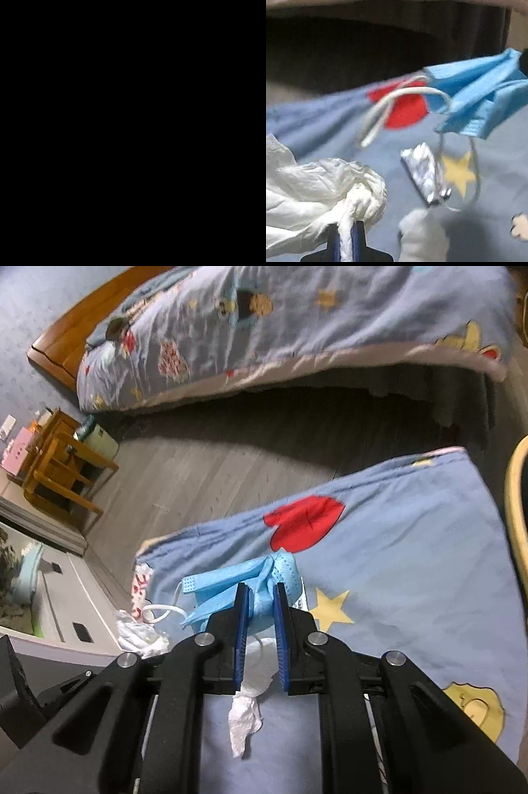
Q1. What's the range from the camera to the blue cartoon-print quilt at pixel x=498, y=227? Report lengths in centimetres. Return JSON.
A1. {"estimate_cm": 23.9}

Q2. Estimate the distance from the camera to the crinkled foil wrapper at pixel x=428, y=173. Report lengths in centimetres. Return JSON.
A2. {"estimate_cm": 25.5}

Q3. Which lies at a shorter distance from the camera: pixel x=342, y=215 or pixel x=441, y=13? Return JSON.
A3. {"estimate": "pixel x=342, y=215"}

Q4. Between the blue cartoon-print quilt at pixel x=498, y=227 and the crinkled foil wrapper at pixel x=428, y=173, what's the distance? Report lengths in centimetres. Return JSON.
A4. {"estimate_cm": 9.1}

Q5. Next: pixel x=327, y=177 or pixel x=507, y=197, which is closer to the camera? Return JSON.
A5. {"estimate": "pixel x=327, y=177"}

Q6. Depth of pixel x=498, y=130 from the viewer? Report lengths in centimetres. Return JSON.
A6. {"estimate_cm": 31.8}

Q7. From the camera's point of view, how much farther is pixel x=350, y=56 than pixel x=480, y=108? Report lengths in centimetres. Return JSON.
A7. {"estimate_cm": 59.2}

